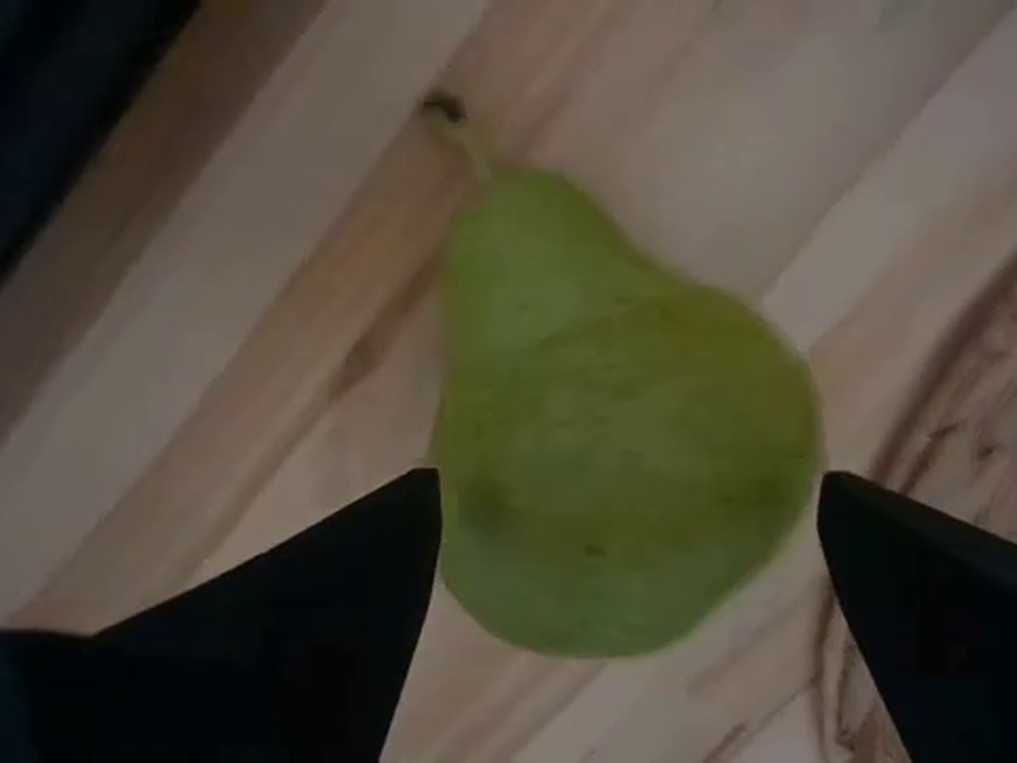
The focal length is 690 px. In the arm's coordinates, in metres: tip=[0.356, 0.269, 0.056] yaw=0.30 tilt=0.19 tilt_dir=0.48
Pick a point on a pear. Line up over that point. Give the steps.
Pear: pixel (619, 427)
Spot straight below the gripper: (644, 507)
Error right in the picture ≈ -0.004 m
Error up in the picture ≈ 0.013 m
Picture right, in the arm's axes = (cos(yaw), sin(yaw)) = (cos(0.30), sin(0.30)) = (0.955, 0.296)
Picture up, in the arm's axes = (-sin(yaw), cos(yaw)) = (-0.296, 0.955)
Move = error right * picture right + error up * picture up = -0.004 * (0.955, 0.296) + 0.013 * (-0.296, 0.955) = (-0.008, 0.011) m
New position = tip + move = (0.356, 0.269) + (-0.008, 0.011) = (0.348, 0.280) m
Distance to move = sqrt((-0.008)^2 + 0.011^2) = 0.014 m
Lined up to begin with (within 0.02 m)? 0.014 < 0.02, so yes
